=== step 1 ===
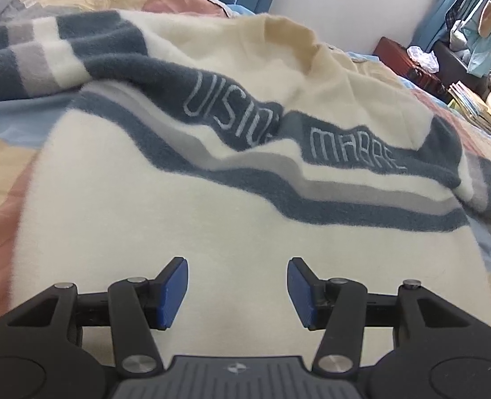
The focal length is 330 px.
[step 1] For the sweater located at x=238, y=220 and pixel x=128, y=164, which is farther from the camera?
the sweater located at x=238, y=220
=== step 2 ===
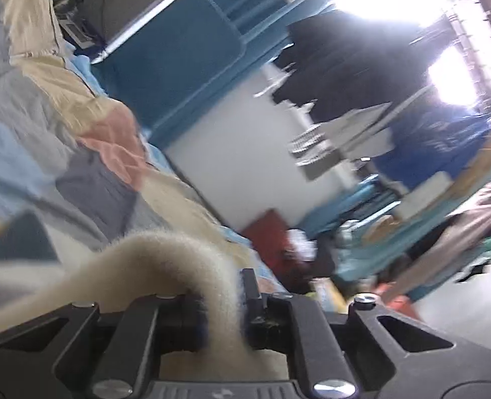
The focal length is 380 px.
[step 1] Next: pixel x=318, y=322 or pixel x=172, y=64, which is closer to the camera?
pixel x=318, y=322
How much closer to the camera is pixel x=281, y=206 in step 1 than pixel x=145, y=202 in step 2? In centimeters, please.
48.7 centimetres
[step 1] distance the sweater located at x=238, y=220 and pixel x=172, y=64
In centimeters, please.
around 17.5 centimetres
